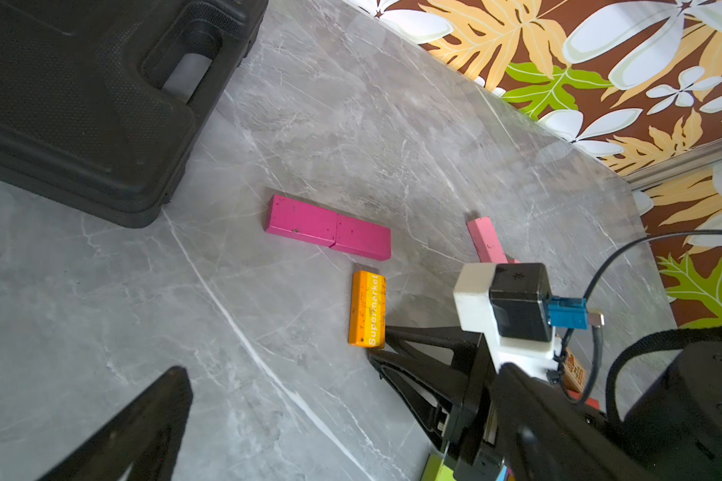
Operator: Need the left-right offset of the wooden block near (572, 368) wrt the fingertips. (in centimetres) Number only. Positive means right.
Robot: 27.8
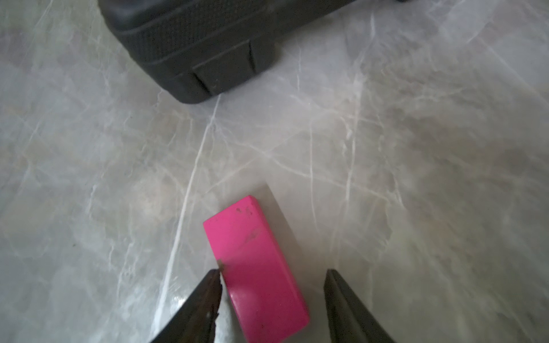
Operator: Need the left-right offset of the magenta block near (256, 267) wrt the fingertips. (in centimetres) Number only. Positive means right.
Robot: -0.8
